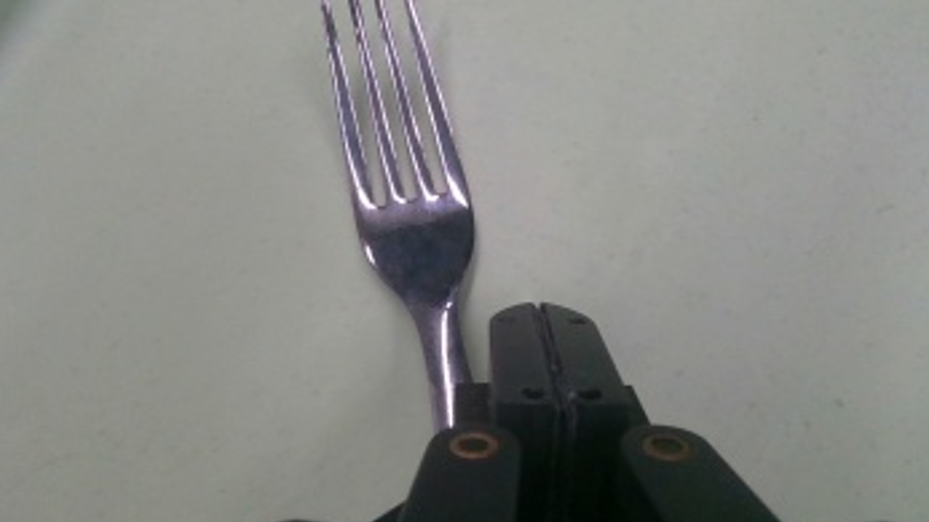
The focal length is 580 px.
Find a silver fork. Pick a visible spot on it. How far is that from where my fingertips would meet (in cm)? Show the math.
Where the fingertips would meet: at (526, 360), depth ~ 11.4 cm
Silver fork: at (416, 220), depth ~ 12.3 cm
Ahead = object depth - fingertip depth = 12.3 - 11.4 = 0.9 cm
Right of the fingertips ~ -2.3 cm
Down from the fingertips ~ -2.9 cm
Total distance = sqrt(ahead**2 + right**2 + down**2) = sqrt(0.9**2 + (-2.3)**2 + (-2.9)**2) = 3.8 cm
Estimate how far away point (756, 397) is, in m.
0.12
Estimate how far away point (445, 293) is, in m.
0.12
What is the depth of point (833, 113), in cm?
13.2
